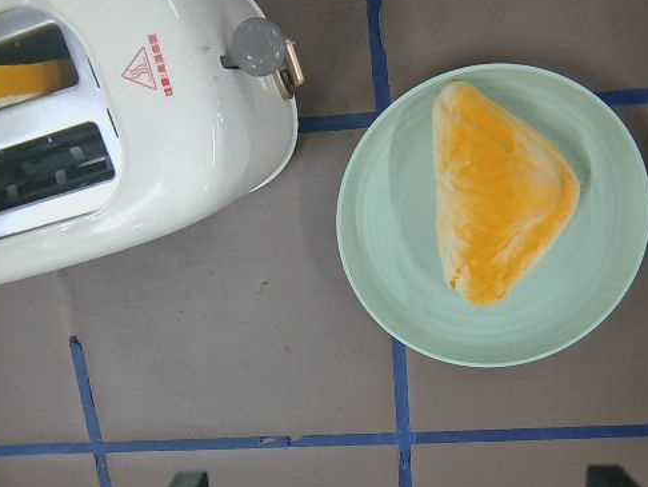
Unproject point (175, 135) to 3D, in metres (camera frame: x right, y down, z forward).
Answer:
(-0.063, -0.046, 0.266)

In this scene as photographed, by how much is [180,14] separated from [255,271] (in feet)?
0.715

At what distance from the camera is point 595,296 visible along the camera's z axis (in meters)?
0.402

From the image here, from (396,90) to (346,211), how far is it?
85 mm

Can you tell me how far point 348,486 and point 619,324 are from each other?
0.235m

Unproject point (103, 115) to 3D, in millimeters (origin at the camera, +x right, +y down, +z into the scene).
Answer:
(-94, -55, 270)

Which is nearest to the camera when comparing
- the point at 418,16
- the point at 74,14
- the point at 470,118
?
the point at 74,14

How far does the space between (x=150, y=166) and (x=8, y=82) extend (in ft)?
0.204

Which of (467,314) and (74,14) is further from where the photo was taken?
(467,314)

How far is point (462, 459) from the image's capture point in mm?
460

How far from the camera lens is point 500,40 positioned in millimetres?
387

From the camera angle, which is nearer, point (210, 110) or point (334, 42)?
point (210, 110)

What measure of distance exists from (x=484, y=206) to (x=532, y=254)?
5.0cm

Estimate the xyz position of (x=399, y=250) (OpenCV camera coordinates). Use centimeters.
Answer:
(5.1, 0.5, 42.0)

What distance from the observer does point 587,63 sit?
383mm

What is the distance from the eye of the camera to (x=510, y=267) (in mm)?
385

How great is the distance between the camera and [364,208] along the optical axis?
411 millimetres

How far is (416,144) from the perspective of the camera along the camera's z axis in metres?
0.402

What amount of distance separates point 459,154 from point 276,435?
0.257 metres

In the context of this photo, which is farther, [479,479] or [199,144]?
[479,479]

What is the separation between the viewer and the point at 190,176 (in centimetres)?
27.1

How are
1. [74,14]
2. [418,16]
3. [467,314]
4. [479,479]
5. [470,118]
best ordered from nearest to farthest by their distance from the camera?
[74,14], [470,118], [418,16], [467,314], [479,479]

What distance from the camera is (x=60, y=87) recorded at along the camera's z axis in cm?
27.6
